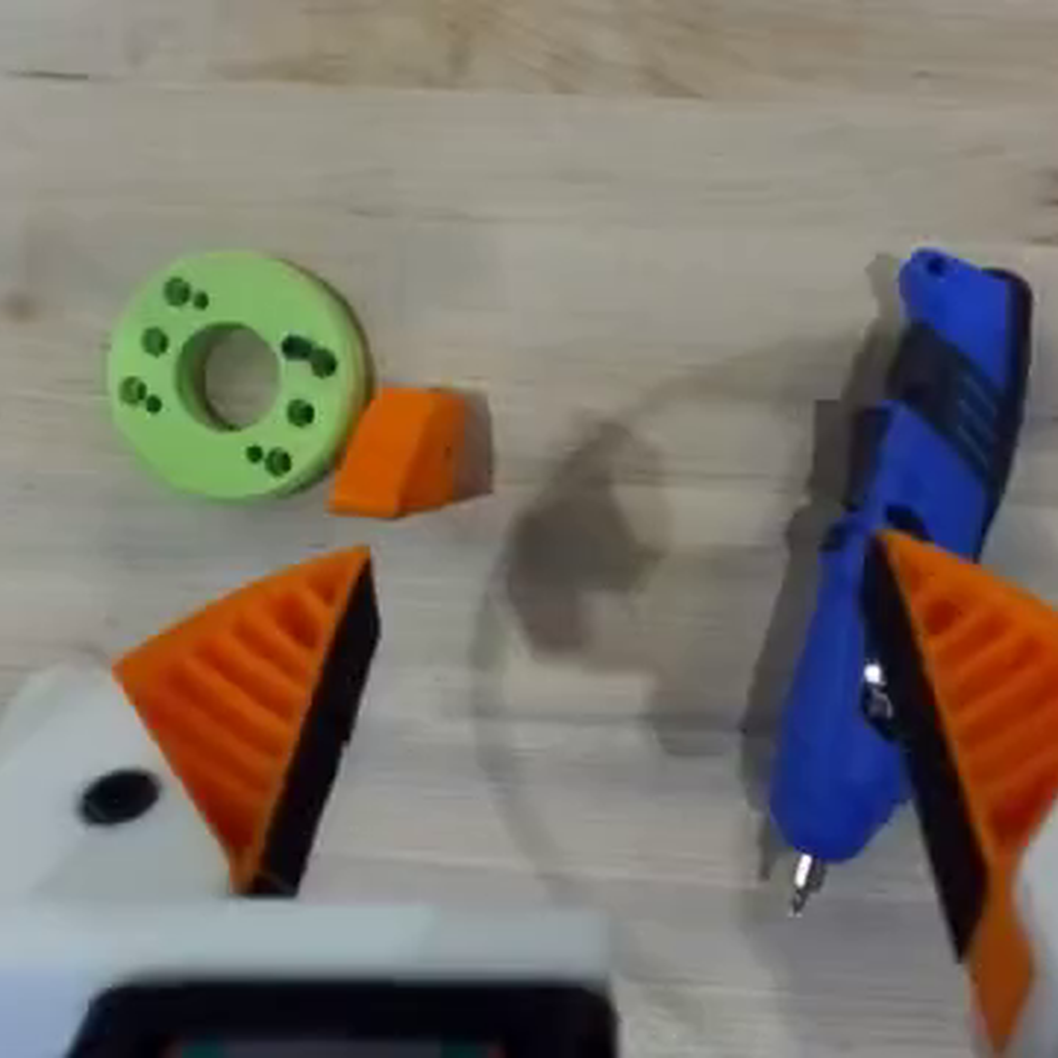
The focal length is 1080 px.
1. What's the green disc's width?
about 91 millimeters
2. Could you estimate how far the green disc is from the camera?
about 372 millimeters
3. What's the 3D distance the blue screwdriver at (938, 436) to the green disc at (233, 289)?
about 243 millimeters
